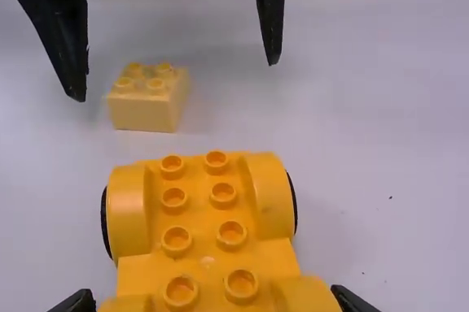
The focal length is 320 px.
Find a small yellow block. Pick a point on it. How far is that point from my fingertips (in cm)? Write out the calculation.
Where the fingertips would meet: at (211, 305), depth ≈ 9.5 cm
Small yellow block: at (147, 95), depth ≈ 15.4 cm
Forward = object depth − fingertip depth = 15.4 − 9.5 = 5.9 cm
Right of the fingertips ≈ -3.0 cm
Down from the fingertips ≈ -8.0 cm
Distance = √(forward² + right² + down²) = √(5.9² + (-3.0)² + (-8.0)²) = 10.4 cm
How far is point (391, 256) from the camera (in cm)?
11.3
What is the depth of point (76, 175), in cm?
14.7
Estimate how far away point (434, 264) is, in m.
0.11
